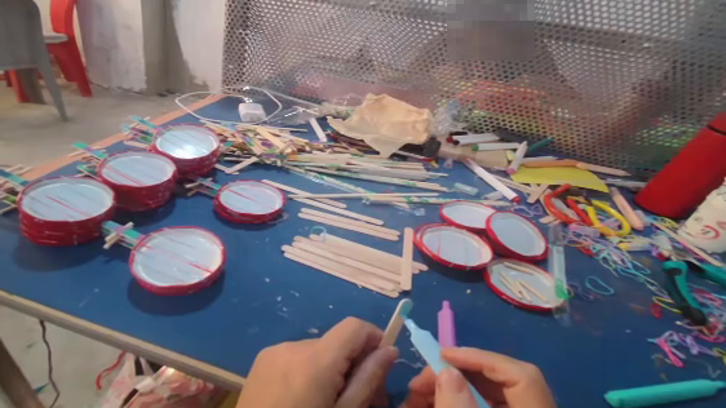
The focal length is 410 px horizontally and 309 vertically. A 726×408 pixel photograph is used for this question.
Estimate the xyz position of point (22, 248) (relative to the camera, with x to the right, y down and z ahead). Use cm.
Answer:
(-29.5, 5.2, 32.9)

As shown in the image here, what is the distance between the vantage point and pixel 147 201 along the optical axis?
393 mm

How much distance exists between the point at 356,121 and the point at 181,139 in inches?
11.61

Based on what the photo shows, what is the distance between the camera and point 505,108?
0.707 meters

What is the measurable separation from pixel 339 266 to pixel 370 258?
34 millimetres

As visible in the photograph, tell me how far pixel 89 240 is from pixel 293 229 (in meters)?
0.189

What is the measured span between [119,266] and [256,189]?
16.8cm

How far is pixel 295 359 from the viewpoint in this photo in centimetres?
24.8

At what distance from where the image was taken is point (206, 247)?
1.091 feet

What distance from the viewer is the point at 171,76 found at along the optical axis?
2.502 metres

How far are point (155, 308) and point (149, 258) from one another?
5.0cm

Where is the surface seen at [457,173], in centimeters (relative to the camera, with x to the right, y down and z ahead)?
(13.6, -6.4, 61.8)

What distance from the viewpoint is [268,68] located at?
719mm

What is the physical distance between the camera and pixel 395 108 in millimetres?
637

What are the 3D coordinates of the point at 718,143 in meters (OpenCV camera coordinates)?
(0.440, -0.106, 0.564)

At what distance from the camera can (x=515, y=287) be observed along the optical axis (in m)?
0.423

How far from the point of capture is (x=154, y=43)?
7.250 ft

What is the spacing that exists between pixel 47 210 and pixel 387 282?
302mm
